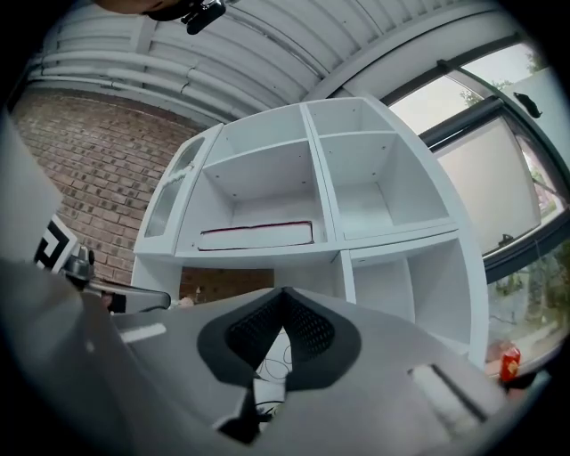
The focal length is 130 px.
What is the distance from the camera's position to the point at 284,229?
273mm

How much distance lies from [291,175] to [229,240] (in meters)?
0.337

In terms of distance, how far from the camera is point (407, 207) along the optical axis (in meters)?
0.340

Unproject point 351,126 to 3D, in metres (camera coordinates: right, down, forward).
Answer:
(0.329, -0.496, 0.546)

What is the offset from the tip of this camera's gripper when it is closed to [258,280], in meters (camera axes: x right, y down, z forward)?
(-0.191, 0.360, 0.831)

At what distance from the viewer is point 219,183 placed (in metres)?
0.521

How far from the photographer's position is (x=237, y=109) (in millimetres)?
1001

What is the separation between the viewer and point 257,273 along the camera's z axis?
3.136 ft

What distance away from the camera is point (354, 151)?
38.7cm

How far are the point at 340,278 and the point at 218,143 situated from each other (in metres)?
0.717

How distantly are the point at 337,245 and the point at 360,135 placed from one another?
0.349 metres

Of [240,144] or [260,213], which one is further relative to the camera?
[240,144]

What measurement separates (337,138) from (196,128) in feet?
4.702

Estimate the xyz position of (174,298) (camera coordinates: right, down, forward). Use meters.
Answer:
(-0.532, 0.353, 0.485)

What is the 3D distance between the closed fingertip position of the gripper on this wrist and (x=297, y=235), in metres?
0.165

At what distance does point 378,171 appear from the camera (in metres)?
0.454

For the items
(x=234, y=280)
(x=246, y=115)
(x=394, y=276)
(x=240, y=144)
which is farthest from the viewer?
(x=246, y=115)

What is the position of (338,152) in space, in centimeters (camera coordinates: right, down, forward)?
(17.5, -23.7, 39.5)

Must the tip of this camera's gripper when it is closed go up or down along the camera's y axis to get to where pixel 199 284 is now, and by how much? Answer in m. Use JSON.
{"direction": "down", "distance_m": 0.302}

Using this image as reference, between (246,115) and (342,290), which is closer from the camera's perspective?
(342,290)

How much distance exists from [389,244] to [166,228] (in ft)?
1.855

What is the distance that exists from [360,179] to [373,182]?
0.073 meters

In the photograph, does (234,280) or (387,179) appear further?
(234,280)

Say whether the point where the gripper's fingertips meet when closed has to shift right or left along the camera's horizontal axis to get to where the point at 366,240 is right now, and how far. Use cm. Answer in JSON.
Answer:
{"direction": "right", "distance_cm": 15.0}

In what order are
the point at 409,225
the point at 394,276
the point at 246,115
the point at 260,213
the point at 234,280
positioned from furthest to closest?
the point at 246,115 → the point at 234,280 → the point at 260,213 → the point at 394,276 → the point at 409,225

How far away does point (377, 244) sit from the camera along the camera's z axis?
209 millimetres

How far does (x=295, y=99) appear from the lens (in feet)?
4.192
